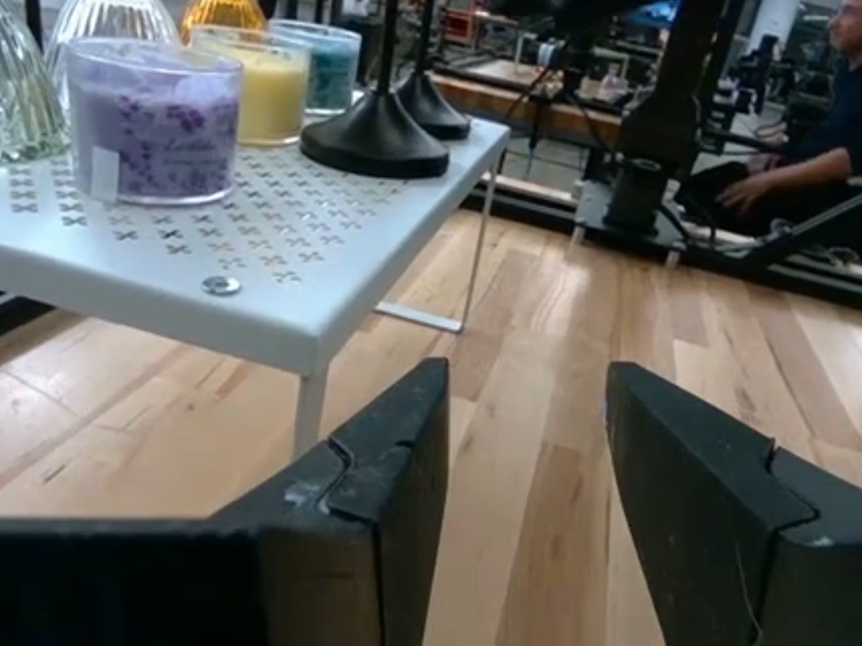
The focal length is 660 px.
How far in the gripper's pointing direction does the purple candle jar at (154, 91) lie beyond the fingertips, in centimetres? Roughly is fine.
12 cm.
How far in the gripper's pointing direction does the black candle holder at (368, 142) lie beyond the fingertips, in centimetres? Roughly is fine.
20 cm.
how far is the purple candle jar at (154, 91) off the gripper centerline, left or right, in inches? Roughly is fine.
I'd say 4 in to the left.
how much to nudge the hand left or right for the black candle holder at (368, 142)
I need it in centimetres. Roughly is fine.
I'd say 6 cm to the left.
